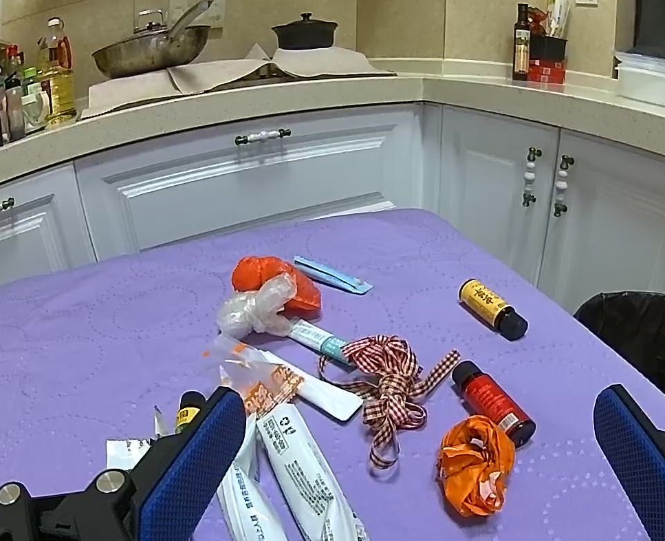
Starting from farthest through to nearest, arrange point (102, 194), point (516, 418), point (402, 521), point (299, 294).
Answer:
point (102, 194) → point (299, 294) → point (516, 418) → point (402, 521)

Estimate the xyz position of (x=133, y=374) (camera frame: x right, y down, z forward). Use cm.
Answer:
(-17.2, 8.5, 32.3)

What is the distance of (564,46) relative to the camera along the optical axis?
103.6 centimetres

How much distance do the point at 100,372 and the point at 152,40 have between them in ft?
2.602

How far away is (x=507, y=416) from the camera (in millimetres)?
231

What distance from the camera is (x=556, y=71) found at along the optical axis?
1.073 metres

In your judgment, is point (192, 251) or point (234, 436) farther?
point (192, 251)

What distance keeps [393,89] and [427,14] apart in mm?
344

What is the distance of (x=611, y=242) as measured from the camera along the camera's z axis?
2.029ft

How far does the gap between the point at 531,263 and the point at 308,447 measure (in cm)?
73.7

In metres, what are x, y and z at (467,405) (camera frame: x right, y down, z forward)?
(0.090, 0.093, 0.270)

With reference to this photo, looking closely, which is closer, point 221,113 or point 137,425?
point 137,425

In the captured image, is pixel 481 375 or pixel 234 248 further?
pixel 234 248

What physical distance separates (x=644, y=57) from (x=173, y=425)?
107.6 centimetres

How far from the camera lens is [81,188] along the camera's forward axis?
712 mm

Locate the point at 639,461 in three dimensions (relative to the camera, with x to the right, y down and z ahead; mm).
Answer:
(66, 44, 69)

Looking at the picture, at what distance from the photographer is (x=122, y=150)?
72.2 cm

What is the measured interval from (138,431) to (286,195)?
709 mm

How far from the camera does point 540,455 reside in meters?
0.221

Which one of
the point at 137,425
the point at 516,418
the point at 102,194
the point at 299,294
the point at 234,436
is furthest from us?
the point at 102,194

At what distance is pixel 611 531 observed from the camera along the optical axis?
0.162 metres

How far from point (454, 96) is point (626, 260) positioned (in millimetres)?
510

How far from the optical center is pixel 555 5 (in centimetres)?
97.5
